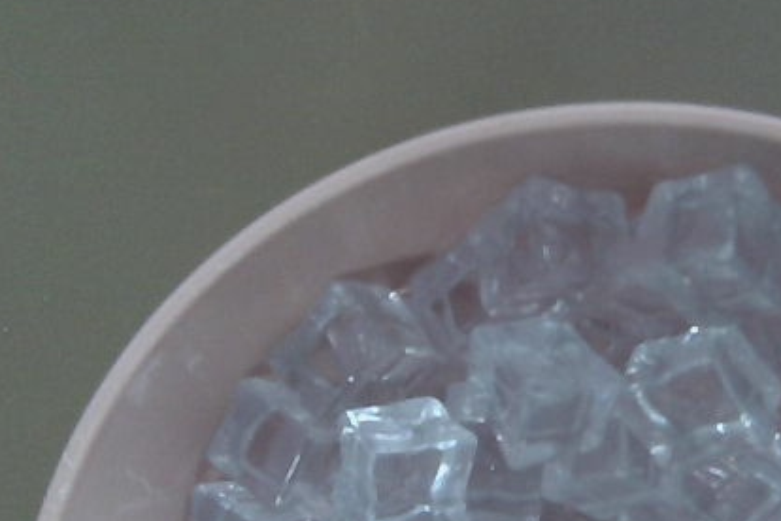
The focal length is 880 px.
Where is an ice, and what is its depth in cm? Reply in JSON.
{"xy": [406, 455], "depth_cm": 18.4}
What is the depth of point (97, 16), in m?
0.241
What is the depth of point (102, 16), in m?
0.241
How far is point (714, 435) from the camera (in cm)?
17.9
